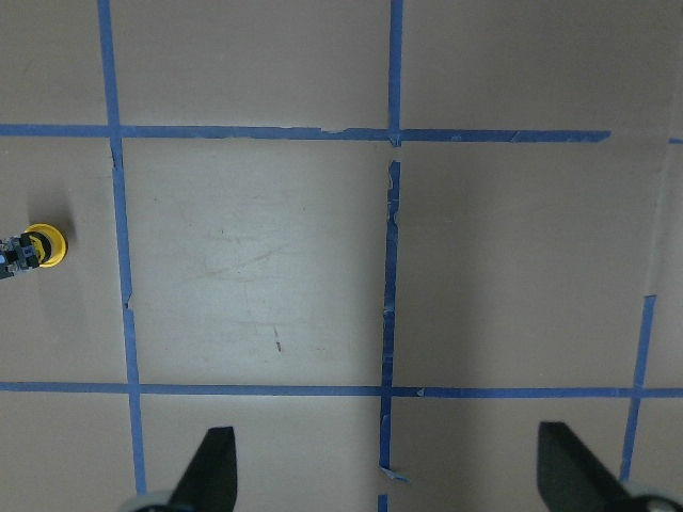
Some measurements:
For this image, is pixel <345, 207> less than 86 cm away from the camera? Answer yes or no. Yes
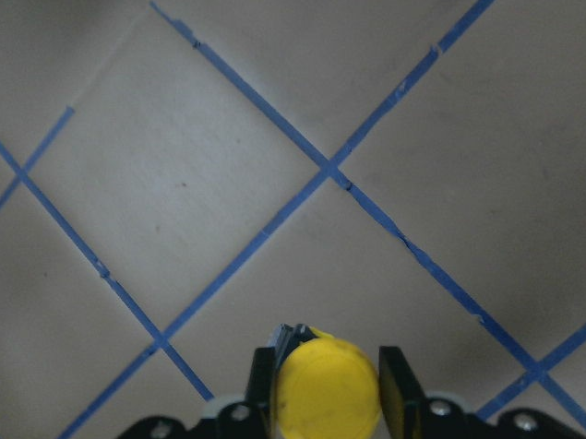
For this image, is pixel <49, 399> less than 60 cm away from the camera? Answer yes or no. Yes
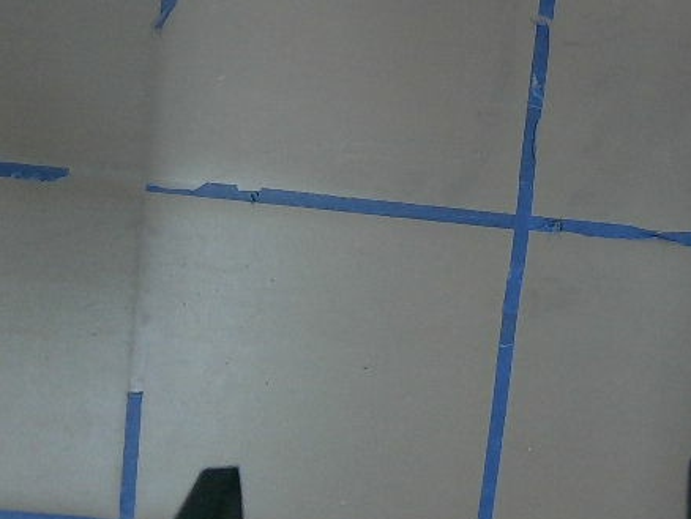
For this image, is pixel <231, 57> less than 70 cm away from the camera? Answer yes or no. Yes
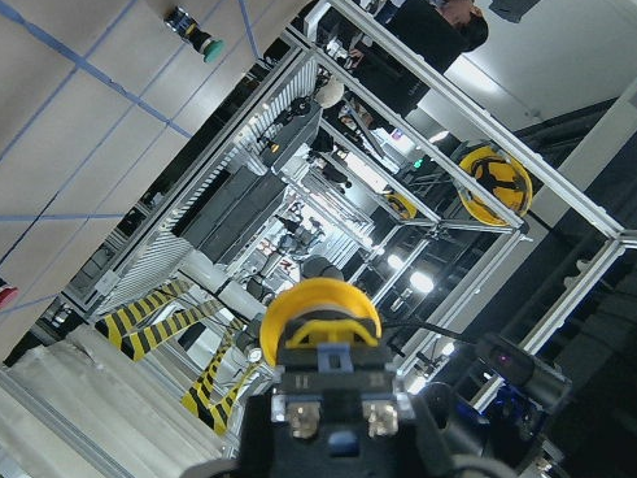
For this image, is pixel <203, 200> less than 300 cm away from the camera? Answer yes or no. Yes
